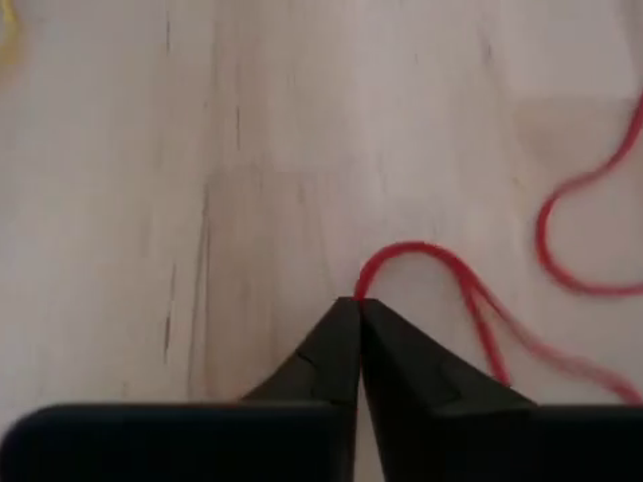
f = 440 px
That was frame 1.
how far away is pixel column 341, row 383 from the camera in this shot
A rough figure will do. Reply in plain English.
It's roughly 64 mm from the lens.
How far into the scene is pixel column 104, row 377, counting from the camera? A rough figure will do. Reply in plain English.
I'd estimate 112 mm.
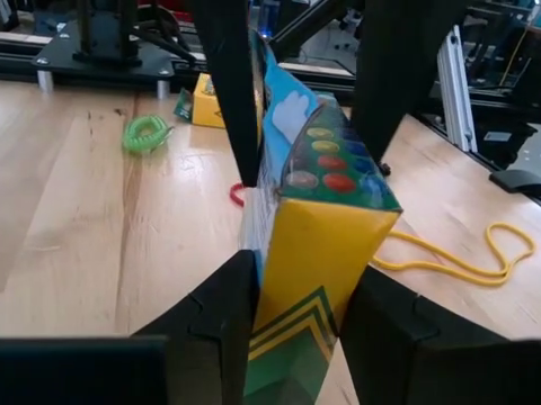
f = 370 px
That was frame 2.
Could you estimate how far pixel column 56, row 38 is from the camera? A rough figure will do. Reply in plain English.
Depth: 386 mm.
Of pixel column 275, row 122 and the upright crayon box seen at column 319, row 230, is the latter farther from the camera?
nope
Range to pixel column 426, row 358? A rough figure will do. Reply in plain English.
It's 55 mm away.
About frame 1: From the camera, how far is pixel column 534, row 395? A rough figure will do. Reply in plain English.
It's roughly 112 mm from the lens.
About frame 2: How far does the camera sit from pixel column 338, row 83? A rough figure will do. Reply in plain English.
Around 475 mm.
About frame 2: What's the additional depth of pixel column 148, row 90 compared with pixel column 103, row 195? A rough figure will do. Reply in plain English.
Depth difference is 153 mm.
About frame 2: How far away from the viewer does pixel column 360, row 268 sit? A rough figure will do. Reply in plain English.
Looks like 79 mm.
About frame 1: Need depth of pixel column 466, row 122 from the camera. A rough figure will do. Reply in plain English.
About 131 mm from the camera.
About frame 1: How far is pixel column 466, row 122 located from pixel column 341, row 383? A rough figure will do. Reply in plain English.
~97 mm
